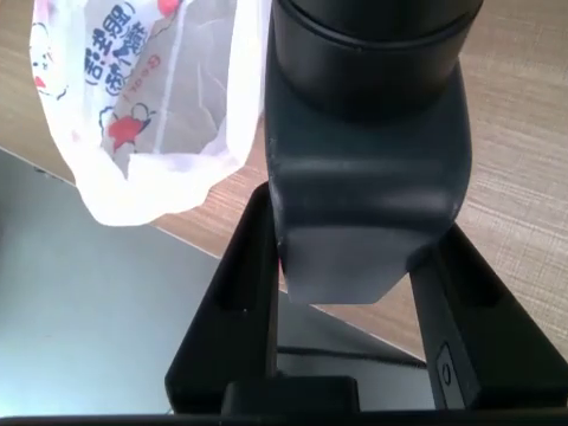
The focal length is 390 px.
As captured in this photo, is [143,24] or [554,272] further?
[143,24]

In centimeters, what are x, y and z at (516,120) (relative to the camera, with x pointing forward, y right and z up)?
(30.6, 19.2, 7.7)

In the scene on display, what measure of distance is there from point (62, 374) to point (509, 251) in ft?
4.666

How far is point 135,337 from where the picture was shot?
1.181 meters

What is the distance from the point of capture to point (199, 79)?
17.63 inches

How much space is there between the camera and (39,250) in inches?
54.92

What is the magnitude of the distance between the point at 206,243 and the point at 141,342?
0.925 meters

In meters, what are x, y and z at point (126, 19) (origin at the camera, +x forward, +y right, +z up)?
(0.465, -0.187, 0.230)

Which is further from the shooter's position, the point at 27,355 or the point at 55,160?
the point at 27,355

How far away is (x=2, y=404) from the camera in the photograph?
1374 mm

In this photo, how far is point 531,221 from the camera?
0.967 feet

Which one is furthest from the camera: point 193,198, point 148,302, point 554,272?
point 148,302

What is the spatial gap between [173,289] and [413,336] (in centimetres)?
94.4

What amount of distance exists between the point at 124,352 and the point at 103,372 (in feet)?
0.343

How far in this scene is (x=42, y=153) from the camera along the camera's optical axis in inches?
19.28

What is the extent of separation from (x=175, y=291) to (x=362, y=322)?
35.77 inches

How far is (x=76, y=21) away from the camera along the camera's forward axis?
408mm

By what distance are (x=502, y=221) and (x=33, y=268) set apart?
1.533 meters

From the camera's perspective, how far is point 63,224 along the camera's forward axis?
4.469 ft

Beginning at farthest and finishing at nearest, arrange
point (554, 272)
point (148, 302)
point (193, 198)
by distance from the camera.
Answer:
point (148, 302) > point (193, 198) > point (554, 272)

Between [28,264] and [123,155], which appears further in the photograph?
[28,264]

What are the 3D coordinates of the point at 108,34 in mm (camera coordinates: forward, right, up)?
(458, -205, 208)

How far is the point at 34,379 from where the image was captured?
1328 mm
